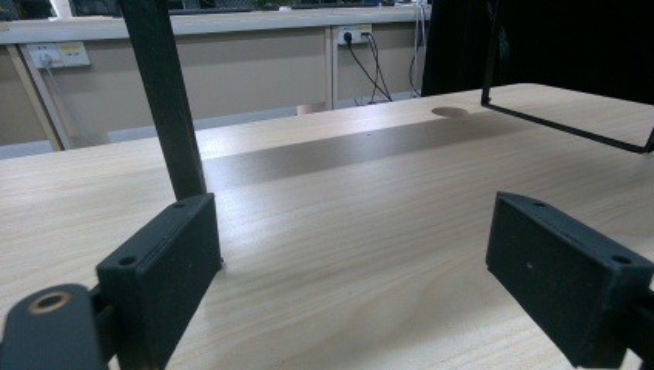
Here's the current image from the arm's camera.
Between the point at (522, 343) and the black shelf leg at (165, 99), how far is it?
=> 8.6 inches
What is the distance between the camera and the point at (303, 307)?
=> 7.4 inches
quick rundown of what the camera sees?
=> Two dark gripper jaws are in the foreground over a light wood-grain tabletop, with nothing between them. A black upright post is on the left and a thin black frame is at the right. Behind the table there's a long counter with wall outlets and some cables.
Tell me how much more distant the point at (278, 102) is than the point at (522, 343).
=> 48.8 inches
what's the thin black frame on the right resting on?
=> The light wood tabletop
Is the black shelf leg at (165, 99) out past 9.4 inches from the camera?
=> no
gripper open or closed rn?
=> Open, jaws wide apart
